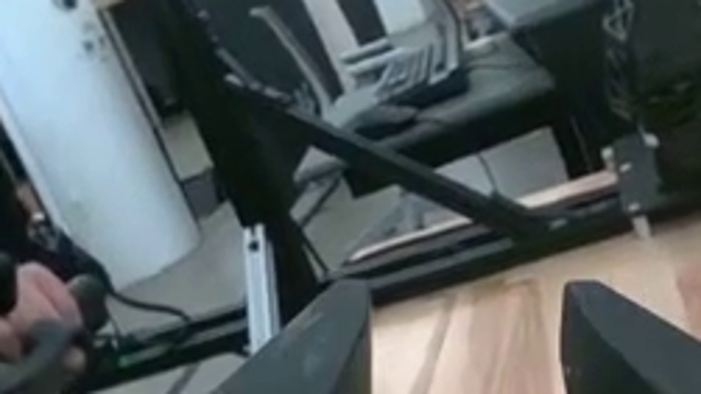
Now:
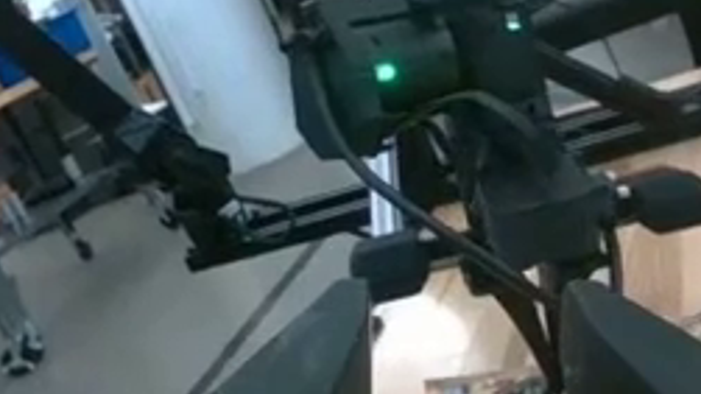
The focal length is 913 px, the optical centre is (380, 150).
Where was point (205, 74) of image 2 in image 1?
[83, 185]
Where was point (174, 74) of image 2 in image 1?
[51, 185]
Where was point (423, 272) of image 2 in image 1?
out of view
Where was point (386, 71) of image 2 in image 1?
moved
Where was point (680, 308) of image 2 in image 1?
out of view
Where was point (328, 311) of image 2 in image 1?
on the gripper
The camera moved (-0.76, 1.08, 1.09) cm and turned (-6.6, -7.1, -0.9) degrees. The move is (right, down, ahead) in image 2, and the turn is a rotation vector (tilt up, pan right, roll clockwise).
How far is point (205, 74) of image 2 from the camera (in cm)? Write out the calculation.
Match in image 1: (83, 185)
Lens distortion: small
Without the rotation = (83, 185) rotated by (6.6, 7.1, 0.9) degrees = (204, 76)
Shift in y = 76 - 74 = 2 px, too small to triangulate
Depth by eye ≈ 382.6 cm
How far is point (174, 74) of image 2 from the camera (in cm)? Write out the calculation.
Match in image 1: (51, 185)
Lens distortion: small
Without the rotation = (51, 185) rotated by (6.6, 7.1, 0.9) degrees = (174, 76)
Shift in y = 76 - 74 = 2 px, too small to triangulate
Depth by eye ≈ 379.6 cm
